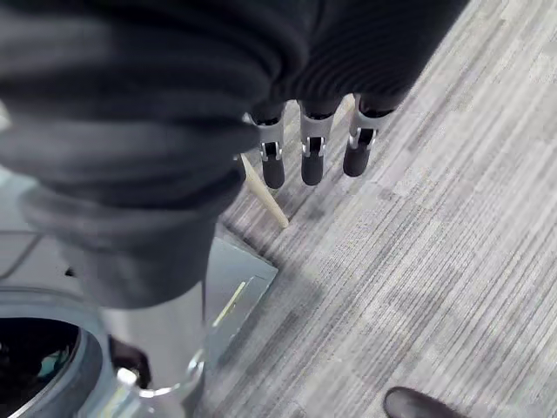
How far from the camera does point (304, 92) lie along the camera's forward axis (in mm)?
85

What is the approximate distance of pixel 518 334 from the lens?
19.24 inches

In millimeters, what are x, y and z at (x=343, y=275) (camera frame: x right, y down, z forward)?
(172, 118, 607)

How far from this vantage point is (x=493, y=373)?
482mm

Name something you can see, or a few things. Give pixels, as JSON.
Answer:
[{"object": "chair leg", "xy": [262, 200]}]

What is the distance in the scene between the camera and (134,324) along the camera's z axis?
66 millimetres

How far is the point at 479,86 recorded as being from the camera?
25.83 inches

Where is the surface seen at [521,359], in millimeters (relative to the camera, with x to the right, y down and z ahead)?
(449, 240, 476)

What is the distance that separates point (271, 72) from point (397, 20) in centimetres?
3.1

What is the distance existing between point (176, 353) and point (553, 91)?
2.980 ft

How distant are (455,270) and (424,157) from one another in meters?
0.263

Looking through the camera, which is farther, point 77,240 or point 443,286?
point 443,286

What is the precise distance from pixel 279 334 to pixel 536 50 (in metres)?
0.908

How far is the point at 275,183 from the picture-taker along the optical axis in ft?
0.634

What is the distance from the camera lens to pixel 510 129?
602 millimetres

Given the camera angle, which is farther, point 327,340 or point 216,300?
point 327,340

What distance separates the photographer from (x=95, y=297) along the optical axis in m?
0.065
